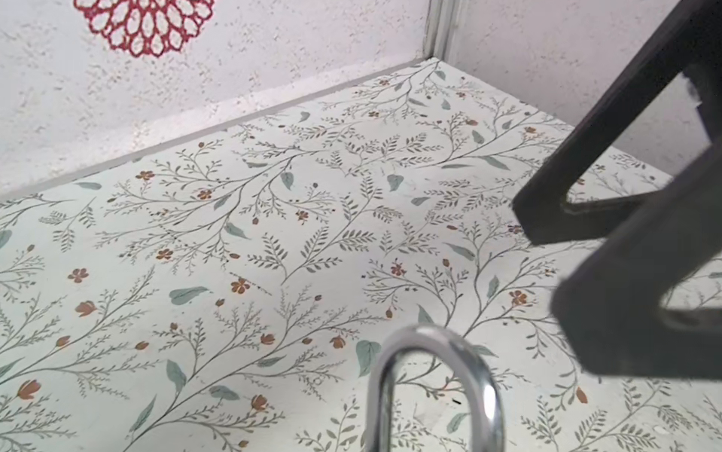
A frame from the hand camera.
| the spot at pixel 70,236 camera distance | 460 mm |
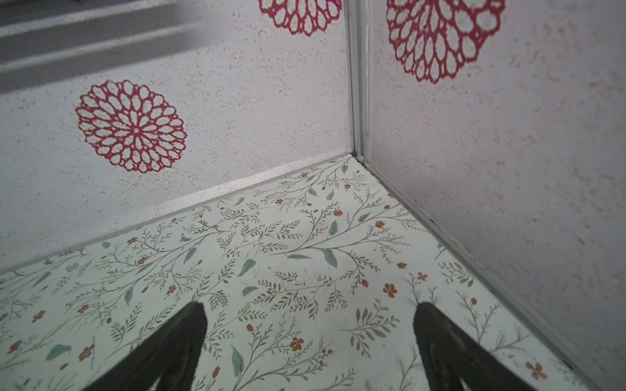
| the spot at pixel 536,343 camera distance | 213 mm |
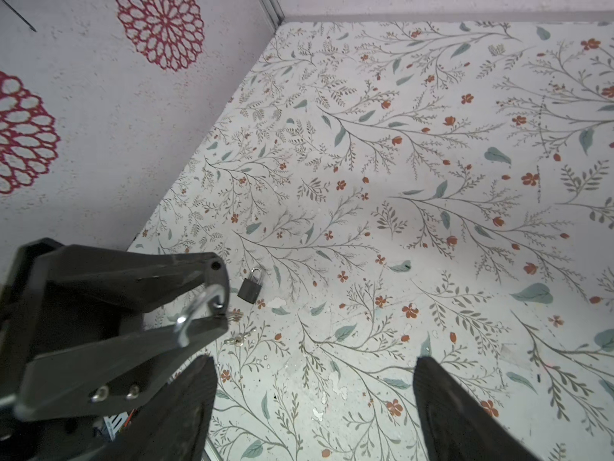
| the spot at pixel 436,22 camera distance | 434 mm |
